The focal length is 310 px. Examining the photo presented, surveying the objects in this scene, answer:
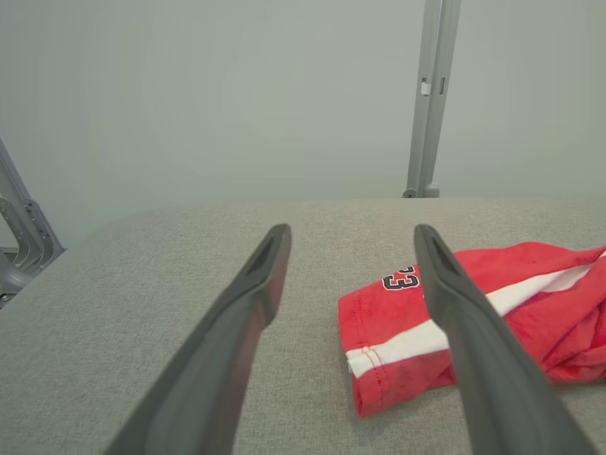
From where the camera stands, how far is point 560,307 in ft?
0.63

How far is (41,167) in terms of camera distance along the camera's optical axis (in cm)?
79.6

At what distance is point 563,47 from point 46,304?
95.3 cm

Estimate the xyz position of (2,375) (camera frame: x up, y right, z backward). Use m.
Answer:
(-0.119, -0.241, -0.268)

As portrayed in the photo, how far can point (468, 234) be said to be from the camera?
35.6 centimetres

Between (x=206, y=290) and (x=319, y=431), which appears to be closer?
(x=319, y=431)

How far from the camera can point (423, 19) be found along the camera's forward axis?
564 millimetres

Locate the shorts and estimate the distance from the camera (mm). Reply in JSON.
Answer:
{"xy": [570, 303], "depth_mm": 193}

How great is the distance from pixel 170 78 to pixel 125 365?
0.60m

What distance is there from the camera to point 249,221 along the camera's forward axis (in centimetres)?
43.0

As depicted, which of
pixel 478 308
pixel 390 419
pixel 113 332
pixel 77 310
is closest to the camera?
pixel 478 308

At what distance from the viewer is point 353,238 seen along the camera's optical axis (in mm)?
369

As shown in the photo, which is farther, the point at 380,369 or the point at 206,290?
the point at 206,290

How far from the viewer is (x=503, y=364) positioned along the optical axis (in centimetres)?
5.7

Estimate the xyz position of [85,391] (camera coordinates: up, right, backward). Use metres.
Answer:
(-0.121, -0.160, -0.245)

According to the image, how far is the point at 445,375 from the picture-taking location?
0.674 feet

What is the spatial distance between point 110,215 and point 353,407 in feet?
2.79

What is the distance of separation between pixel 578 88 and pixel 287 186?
711 millimetres
